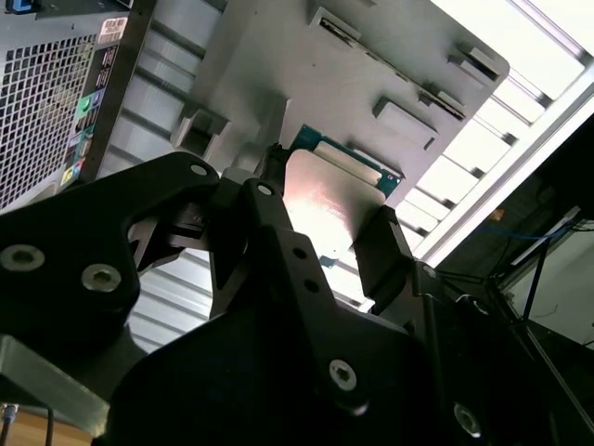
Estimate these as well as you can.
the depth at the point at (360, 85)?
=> 11.8 inches
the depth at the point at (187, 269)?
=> 16.3 inches
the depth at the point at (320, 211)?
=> 6.0 inches
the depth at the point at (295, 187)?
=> 5.8 inches
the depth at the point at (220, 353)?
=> 2.6 inches
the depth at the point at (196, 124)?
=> 12.1 inches
